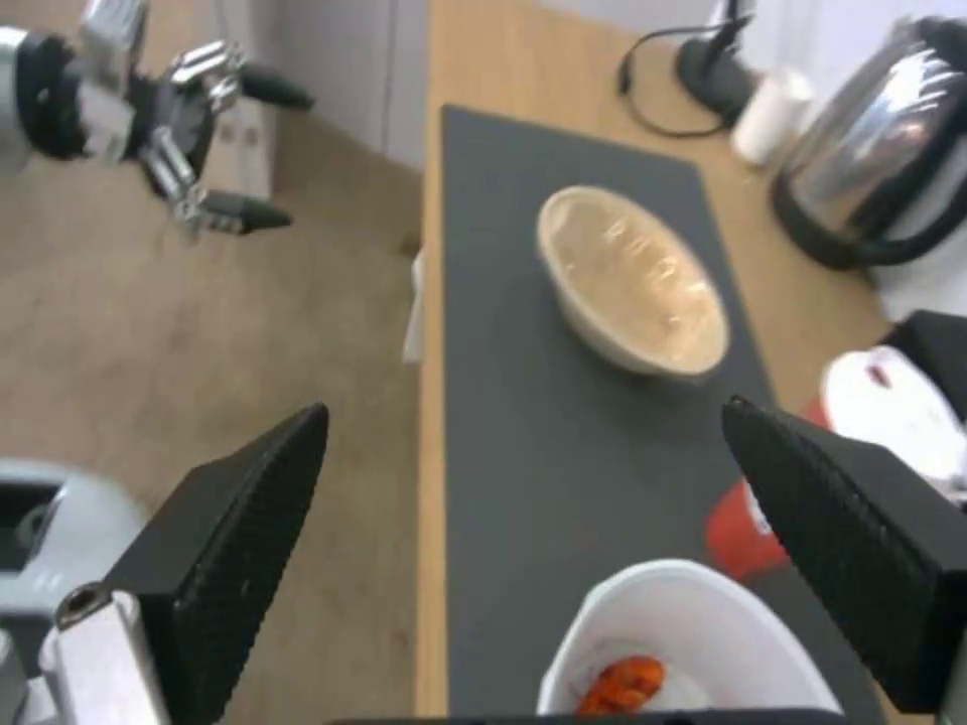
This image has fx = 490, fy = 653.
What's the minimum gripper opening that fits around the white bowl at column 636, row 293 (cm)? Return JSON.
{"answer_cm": 14.4}
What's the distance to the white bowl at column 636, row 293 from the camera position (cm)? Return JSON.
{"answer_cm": 55.2}
